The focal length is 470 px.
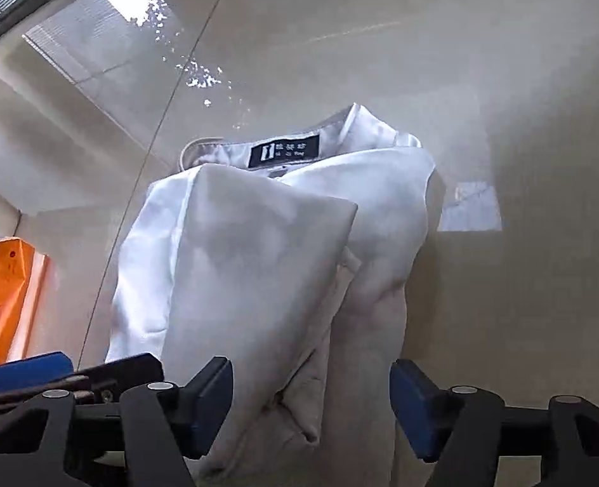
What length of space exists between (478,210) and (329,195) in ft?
0.28

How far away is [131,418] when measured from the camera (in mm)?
80

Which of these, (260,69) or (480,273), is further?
(260,69)

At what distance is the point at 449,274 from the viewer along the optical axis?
245 millimetres

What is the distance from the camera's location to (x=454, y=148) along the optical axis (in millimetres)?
277

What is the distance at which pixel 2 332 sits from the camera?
359mm

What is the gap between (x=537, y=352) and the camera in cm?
20.6

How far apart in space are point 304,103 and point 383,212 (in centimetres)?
15.4

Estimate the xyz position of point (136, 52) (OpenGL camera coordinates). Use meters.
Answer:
(-0.206, 0.240, -0.543)

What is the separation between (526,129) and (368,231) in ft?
0.41

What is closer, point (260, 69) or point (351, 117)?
point (351, 117)

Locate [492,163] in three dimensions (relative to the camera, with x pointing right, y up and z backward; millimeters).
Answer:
(112, 47, -261)

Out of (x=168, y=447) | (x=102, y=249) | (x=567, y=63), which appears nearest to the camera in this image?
(x=168, y=447)

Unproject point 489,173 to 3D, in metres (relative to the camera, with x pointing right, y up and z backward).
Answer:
(0.109, 0.041, -0.260)

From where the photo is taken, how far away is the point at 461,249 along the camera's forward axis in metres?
0.25

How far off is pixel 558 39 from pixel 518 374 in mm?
230

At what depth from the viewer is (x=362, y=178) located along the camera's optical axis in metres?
0.24

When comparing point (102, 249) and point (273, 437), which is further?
point (102, 249)

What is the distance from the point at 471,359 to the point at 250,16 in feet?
1.30

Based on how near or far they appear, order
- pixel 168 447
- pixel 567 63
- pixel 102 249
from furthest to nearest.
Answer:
pixel 102 249 > pixel 567 63 > pixel 168 447

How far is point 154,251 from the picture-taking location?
0.910ft

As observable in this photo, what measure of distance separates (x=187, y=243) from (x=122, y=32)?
49.5cm

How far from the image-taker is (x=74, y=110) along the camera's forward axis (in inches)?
21.80
